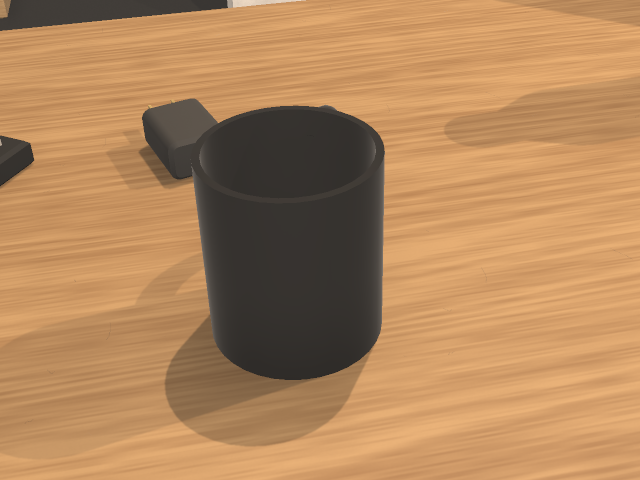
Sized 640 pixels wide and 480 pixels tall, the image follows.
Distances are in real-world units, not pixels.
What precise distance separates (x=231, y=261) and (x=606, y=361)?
144mm

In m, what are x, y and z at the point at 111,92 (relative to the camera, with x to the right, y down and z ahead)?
(-0.121, -0.086, 0.531)

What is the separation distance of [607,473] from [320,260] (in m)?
0.116

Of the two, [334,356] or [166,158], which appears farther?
[166,158]

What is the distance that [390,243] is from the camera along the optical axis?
0.401m

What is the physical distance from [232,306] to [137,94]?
243 millimetres

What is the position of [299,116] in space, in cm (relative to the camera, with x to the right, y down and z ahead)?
(-0.8, -4.6, 34.2)

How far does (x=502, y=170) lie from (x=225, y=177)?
0.164m

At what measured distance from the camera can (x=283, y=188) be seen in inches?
14.20

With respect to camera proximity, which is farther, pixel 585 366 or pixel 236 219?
pixel 585 366

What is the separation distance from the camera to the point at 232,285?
31.7 cm

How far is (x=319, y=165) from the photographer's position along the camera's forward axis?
1.157 ft

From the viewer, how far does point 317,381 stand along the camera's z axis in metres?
0.333

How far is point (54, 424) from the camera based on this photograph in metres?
0.319

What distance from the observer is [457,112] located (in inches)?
19.66

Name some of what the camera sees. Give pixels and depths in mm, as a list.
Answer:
- mug (292,251): 300 mm

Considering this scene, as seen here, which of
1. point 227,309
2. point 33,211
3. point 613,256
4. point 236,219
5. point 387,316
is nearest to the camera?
point 236,219

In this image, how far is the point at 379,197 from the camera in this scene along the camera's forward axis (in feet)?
1.028
